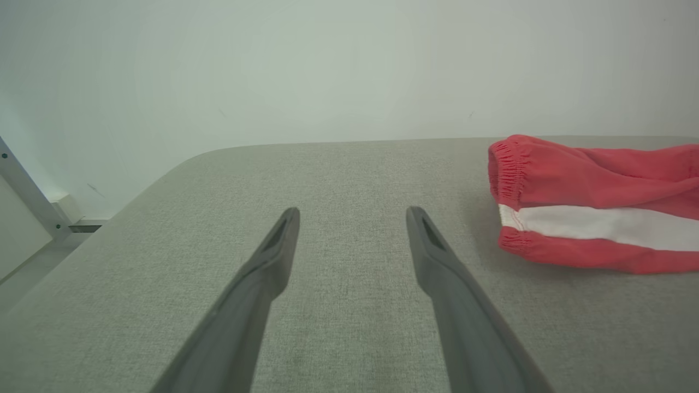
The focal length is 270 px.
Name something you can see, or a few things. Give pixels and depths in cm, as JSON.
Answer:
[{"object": "shorts", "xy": [590, 180], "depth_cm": 22.0}]

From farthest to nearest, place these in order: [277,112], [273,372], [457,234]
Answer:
[277,112] > [457,234] > [273,372]

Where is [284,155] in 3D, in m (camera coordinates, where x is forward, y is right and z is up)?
(0.441, -0.110, 0.089)

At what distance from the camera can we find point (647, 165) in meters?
0.261

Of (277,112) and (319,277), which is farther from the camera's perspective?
(277,112)

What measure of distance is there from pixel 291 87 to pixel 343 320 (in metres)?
0.560

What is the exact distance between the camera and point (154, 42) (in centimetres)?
55.9

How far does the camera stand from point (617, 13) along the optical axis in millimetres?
510

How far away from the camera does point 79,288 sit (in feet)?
0.788

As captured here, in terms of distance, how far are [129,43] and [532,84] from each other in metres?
0.908

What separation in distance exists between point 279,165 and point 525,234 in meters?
0.325

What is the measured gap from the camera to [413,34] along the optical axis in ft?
1.791

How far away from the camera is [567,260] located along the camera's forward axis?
0.643ft

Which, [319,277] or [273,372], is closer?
[273,372]

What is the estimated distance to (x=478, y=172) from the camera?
0.347 meters

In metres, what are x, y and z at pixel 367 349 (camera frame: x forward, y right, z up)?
(0.183, 0.012, -0.098)

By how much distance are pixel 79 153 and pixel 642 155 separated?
114.8cm

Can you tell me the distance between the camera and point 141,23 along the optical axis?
0.540 m
